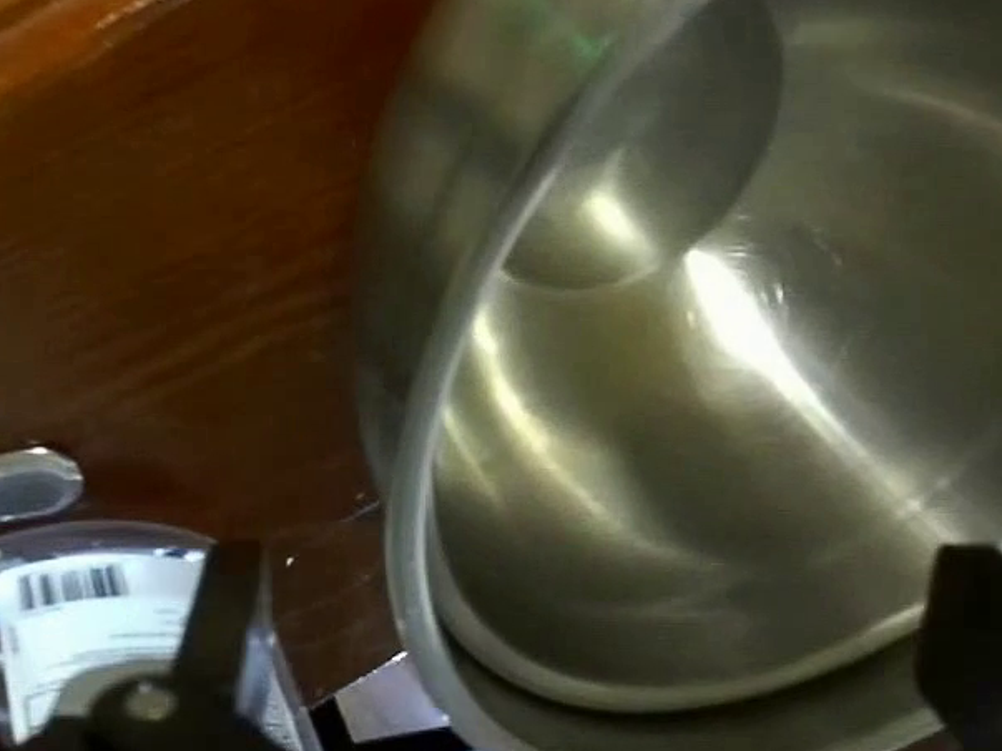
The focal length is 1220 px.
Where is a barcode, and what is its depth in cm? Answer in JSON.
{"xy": [90, 582], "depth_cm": 34.1}
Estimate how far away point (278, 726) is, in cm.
33.0
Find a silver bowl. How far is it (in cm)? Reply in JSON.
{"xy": [858, 128], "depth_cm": 33.5}
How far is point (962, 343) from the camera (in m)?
0.340
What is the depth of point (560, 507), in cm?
35.3
